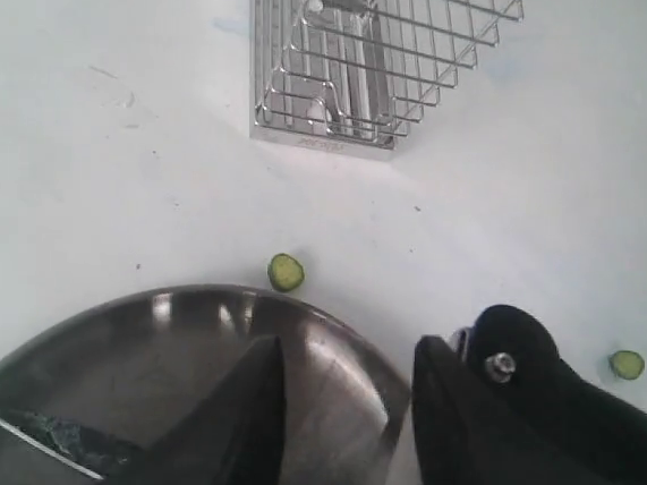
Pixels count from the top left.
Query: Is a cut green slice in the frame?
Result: Yes
